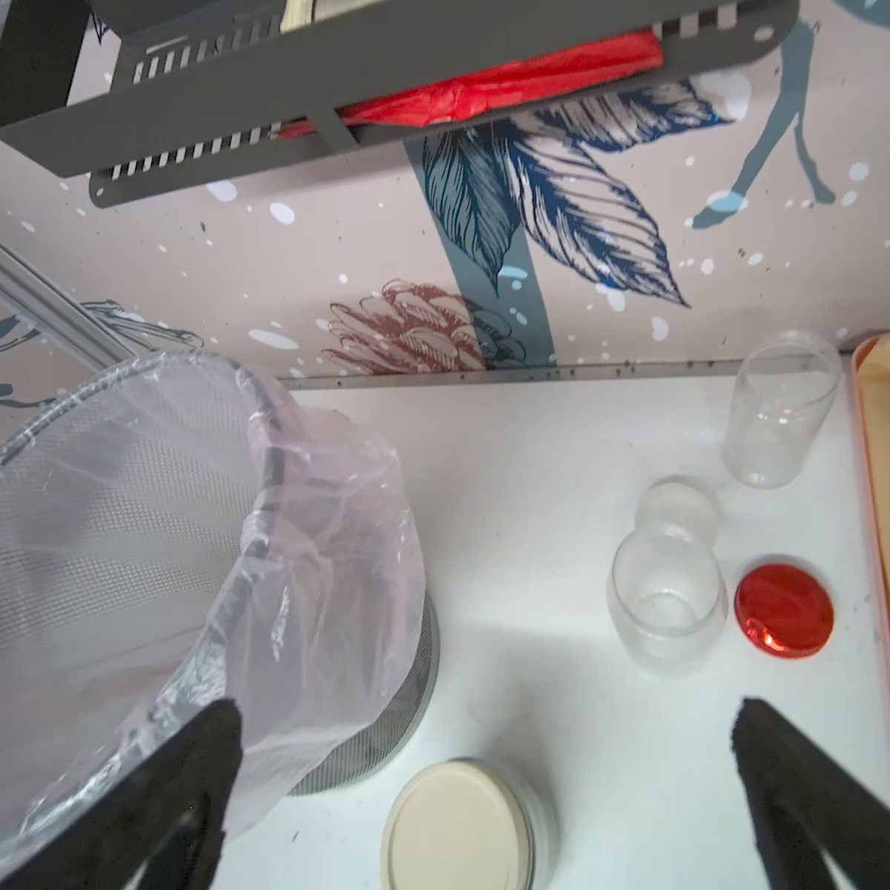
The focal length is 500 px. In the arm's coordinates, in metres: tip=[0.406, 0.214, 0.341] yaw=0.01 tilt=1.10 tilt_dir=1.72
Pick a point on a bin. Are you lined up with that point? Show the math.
Bin: at (23, 493)
Spot straight below the gripper: (609, 794)
Error right in the image: about -0.322 m
Error up in the image: about 0.138 m
Image right, in the arm's axes = (cos(yaw), sin(yaw)) = (cos(0.01), sin(0.01)) = (1.000, 0.010)
Image up, in the arm's axes = (-sin(yaw), cos(yaw)) = (-0.010, 1.000)
Move = error right * image right + error up * image up = -0.322 * (1.000, 0.010) + 0.138 * (-0.010, 1.000) = (-0.323, 0.135) m
Target = tip + move = (0.406, 0.214) + (-0.323, 0.135) = (0.083, 0.349) m
Distance to move = sqrt((-0.323)^2 + 0.135^2) = 0.350 m
Lined up (within 0.02 m)? 0.350 >= 0.02, so no
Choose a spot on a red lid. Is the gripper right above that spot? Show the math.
Red lid: at (784, 608)
Spot straight below the gripper: (609, 794)
Error right in the image: about 0.143 m
Error up in the image: about 0.107 m
Image right, in the arm's axes = (cos(yaw), sin(yaw)) = (cos(0.01), sin(0.01)) = (1.000, 0.010)
Image up, in the arm's axes = (-sin(yaw), cos(yaw)) = (-0.010, 1.000)
Move = error right * image right + error up * image up = 0.143 * (1.000, 0.010) + 0.107 * (-0.010, 1.000) = (0.142, 0.108) m
Target = tip + move = (0.406, 0.214) + (0.142, 0.108) = (0.548, 0.322) m
Distance to move = sqrt(0.142^2 + 0.108^2) = 0.178 m
Lined up (within 0.02 m)? 0.178 >= 0.02, so no
